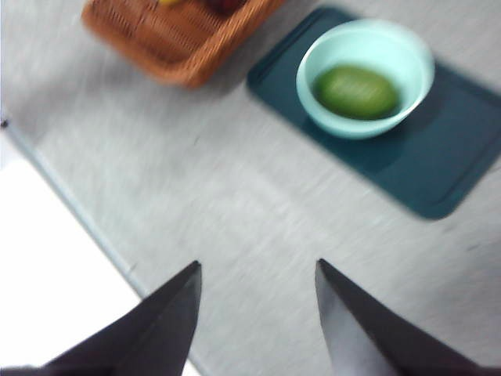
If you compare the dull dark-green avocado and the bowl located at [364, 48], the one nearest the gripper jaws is the dull dark-green avocado.
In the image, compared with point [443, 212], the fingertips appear lower.
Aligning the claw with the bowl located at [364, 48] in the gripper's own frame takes 0.112 m to the right and 0.072 m up.
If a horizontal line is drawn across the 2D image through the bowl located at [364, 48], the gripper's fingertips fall below it.
